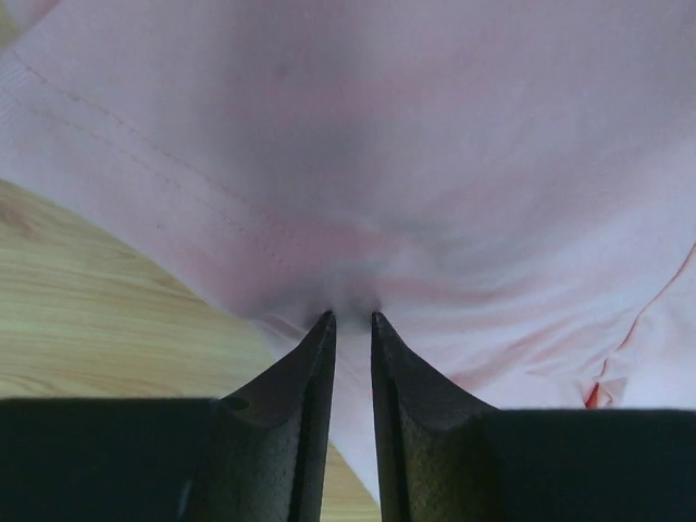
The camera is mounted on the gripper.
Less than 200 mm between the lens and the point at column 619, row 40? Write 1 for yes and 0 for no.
1
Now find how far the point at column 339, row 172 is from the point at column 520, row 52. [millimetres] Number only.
57
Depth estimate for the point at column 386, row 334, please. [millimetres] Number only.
122
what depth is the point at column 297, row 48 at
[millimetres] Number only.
99
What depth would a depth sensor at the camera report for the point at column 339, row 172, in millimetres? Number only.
121
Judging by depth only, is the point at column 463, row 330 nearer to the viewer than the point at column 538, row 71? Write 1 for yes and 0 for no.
0
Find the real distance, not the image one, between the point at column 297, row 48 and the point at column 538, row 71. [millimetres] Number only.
65
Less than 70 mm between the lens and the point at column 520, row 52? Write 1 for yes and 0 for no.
0
